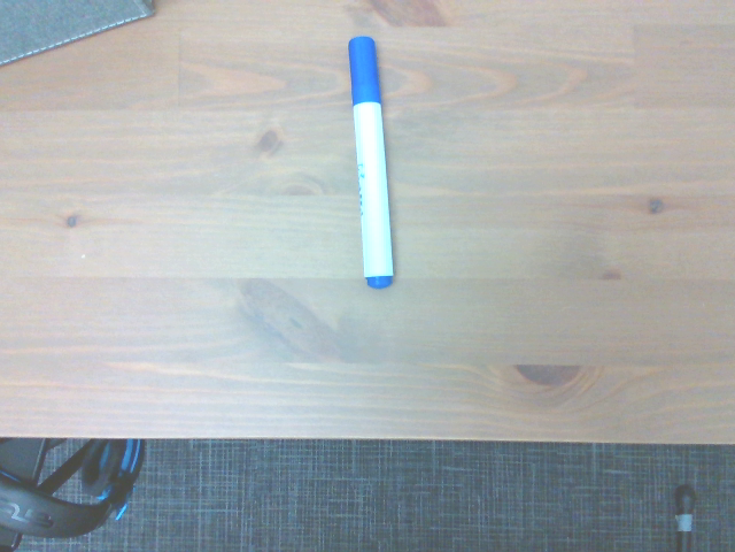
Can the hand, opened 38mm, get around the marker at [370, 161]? yes
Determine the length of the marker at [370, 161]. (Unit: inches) ~5.3in
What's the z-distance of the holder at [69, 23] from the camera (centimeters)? ~38.0cm
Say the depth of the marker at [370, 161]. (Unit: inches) ~14.5in
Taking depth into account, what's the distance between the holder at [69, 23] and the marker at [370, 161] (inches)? ~7.1in
